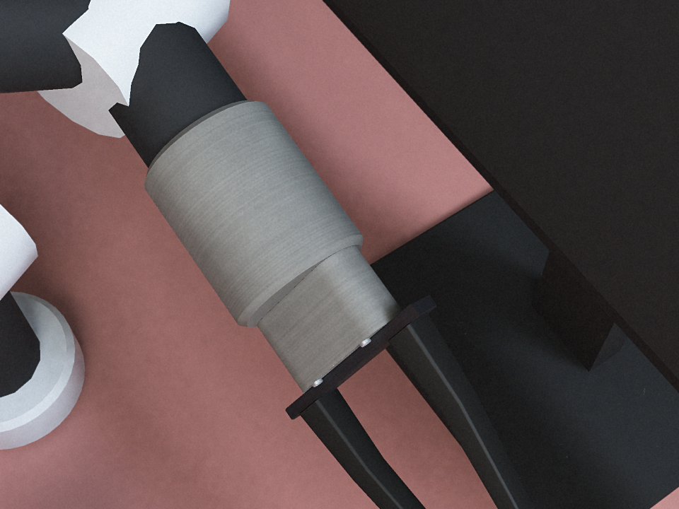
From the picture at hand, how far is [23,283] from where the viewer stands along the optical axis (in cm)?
67.6

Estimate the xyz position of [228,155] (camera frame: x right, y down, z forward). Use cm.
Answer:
(-4.5, -4.0, 42.5)

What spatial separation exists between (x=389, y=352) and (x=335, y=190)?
0.418 ft

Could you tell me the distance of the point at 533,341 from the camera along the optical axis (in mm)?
642

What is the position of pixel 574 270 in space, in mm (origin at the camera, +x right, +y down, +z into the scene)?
(127, 9, 560)

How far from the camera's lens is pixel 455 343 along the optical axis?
2.104ft

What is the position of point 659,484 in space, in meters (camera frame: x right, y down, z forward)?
(0.184, 0.132, 0.597)

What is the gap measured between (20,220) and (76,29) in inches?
11.81

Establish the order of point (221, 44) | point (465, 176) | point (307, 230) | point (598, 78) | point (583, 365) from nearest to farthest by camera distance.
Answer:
point (307, 230) → point (598, 78) → point (583, 365) → point (465, 176) → point (221, 44)

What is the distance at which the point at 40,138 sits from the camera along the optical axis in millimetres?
733

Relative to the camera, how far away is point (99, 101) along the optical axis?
45.6 cm

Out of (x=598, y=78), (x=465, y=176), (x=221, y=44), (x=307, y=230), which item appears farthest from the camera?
(x=221, y=44)

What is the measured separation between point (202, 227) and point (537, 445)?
0.915 feet

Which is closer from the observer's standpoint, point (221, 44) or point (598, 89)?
point (598, 89)

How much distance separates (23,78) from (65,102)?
5.0cm

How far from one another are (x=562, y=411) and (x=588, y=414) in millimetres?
15

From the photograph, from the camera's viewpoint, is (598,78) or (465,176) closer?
(598,78)

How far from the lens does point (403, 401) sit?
2.078 ft

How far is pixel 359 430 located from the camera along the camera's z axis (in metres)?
0.45

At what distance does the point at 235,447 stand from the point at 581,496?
20.3 centimetres

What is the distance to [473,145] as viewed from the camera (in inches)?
23.07

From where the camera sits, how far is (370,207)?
27.68 inches
